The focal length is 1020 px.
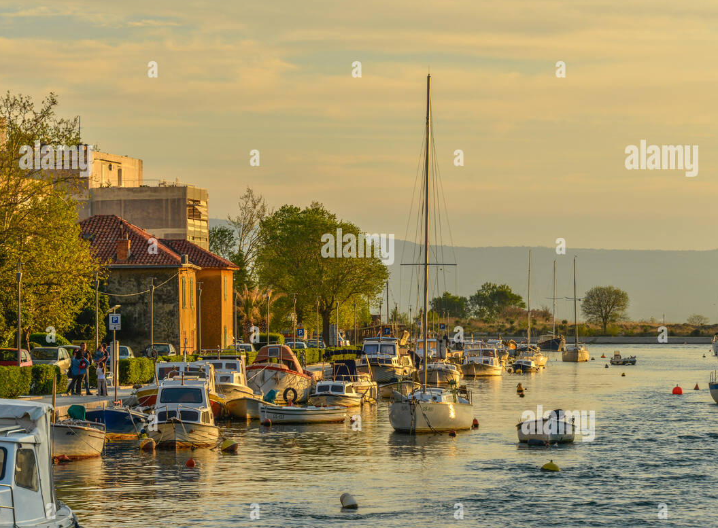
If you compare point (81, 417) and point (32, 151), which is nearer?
point (81, 417)

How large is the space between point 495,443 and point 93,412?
55.0ft

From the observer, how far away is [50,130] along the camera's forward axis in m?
57.5

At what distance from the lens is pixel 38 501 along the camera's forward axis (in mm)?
17312

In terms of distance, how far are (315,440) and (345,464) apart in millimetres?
7478

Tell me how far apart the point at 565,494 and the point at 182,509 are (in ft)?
38.0

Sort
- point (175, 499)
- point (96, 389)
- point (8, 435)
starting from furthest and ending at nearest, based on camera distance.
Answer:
point (96, 389) > point (175, 499) > point (8, 435)

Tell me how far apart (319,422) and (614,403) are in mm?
25227

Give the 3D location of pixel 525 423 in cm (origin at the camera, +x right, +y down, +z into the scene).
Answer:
(714, 681, 4348)

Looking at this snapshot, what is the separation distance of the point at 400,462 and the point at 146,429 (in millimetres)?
9646

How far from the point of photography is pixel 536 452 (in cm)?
4044

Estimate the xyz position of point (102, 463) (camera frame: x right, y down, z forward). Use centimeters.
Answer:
(-873, 678, 3452)

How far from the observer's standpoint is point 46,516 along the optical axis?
57.2 ft

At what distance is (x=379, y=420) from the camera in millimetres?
52830

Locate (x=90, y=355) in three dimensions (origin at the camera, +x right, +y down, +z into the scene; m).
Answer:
(-13.93, 4.72, 52.64)

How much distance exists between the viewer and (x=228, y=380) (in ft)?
165

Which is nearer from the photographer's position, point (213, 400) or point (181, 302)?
point (213, 400)

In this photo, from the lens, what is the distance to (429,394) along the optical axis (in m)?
46.8

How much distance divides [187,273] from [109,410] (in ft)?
126

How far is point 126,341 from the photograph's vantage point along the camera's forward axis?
73.5m

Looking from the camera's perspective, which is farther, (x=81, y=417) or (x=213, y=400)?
(x=213, y=400)

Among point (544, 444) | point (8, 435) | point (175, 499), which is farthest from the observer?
point (544, 444)

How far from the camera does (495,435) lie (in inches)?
1823
